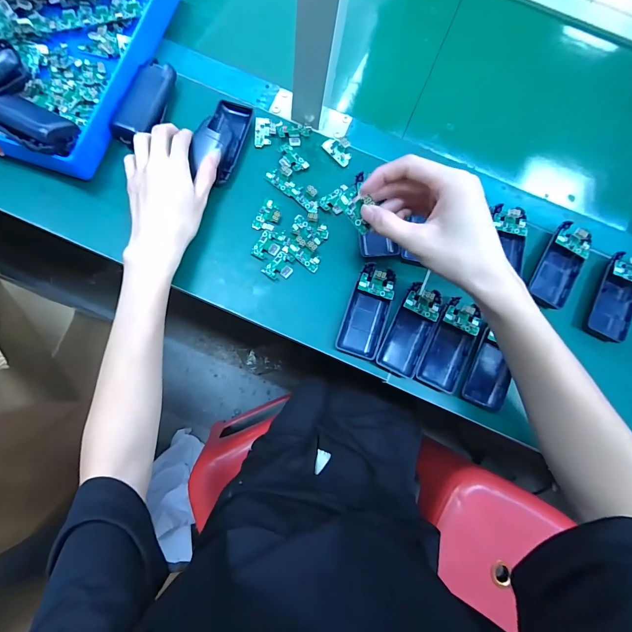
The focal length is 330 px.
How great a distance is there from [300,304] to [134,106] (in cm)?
30.7

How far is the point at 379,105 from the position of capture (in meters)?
0.455

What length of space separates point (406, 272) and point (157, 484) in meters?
0.964

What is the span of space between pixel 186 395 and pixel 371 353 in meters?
0.886

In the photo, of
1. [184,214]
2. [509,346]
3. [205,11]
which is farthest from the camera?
[205,11]

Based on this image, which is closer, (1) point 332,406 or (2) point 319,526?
(2) point 319,526

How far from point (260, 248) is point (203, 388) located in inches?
32.54

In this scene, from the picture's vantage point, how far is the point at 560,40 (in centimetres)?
52.8

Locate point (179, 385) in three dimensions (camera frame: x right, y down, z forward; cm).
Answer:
(-45.6, 23.3, 107.8)

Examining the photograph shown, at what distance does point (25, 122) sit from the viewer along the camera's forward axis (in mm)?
332

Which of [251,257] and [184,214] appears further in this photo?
[251,257]

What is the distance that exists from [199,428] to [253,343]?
0.319 meters

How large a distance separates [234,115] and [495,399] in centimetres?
44.9

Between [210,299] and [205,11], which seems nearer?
[210,299]

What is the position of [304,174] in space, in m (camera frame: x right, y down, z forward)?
(-0.014, -0.169, 0.406)

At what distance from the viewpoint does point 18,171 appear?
37.9 cm

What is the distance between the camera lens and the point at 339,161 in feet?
1.355

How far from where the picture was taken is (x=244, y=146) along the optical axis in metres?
0.404

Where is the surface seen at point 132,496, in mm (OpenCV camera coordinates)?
(-174, 172, 301)

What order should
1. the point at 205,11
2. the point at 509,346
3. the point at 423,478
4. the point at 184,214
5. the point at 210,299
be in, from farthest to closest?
the point at 423,478 > the point at 205,11 > the point at 210,299 > the point at 184,214 > the point at 509,346

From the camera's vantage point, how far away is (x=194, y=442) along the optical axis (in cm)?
100.0

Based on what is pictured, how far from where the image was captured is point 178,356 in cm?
109.9

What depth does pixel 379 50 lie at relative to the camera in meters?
0.476
